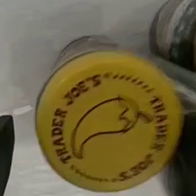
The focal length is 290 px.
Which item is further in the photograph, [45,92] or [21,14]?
[21,14]

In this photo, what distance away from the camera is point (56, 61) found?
20.1 cm

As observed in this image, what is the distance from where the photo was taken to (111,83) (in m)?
0.092

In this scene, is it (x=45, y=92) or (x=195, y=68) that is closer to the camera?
(x=45, y=92)

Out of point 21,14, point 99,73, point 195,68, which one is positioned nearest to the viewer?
point 99,73

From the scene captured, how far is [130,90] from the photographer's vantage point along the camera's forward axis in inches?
3.68

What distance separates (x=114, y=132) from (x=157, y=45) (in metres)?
0.089

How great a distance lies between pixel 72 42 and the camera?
0.189 meters

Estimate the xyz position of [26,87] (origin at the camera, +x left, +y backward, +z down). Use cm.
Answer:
(5.0, -20.4, -0.8)

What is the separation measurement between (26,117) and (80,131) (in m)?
0.122

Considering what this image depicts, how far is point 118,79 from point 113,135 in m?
0.019

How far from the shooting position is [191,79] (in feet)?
0.394

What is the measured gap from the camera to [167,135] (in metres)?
0.100

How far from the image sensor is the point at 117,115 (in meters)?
0.096

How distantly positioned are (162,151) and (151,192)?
0.145 m

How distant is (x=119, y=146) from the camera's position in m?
0.099

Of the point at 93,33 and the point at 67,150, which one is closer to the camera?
the point at 67,150

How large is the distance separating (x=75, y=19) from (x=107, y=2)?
0.080ft

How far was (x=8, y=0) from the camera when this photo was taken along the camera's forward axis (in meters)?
0.187

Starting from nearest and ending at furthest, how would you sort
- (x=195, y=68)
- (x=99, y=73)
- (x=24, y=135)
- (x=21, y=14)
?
(x=99, y=73), (x=195, y=68), (x=21, y=14), (x=24, y=135)

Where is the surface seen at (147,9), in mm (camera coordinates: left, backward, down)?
(-33, -197, -59)

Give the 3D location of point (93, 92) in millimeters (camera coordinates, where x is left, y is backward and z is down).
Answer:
(2, -92, -2)
